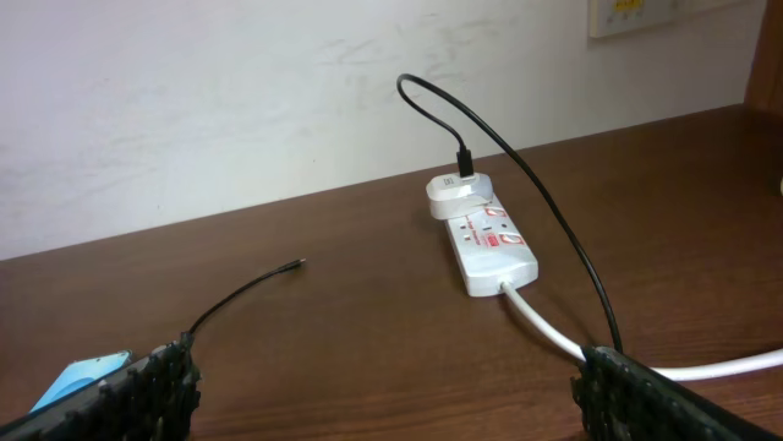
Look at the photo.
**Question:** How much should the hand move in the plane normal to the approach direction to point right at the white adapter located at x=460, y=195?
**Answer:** Go 2.9 inches to the right and 3.1 inches down.

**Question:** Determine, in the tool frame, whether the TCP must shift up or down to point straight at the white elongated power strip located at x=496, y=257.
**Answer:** It's down.

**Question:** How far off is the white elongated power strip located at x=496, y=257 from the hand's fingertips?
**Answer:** 10.9 inches in a straight line.

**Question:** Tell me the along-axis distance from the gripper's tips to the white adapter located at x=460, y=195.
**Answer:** I'd say 12.5 inches.

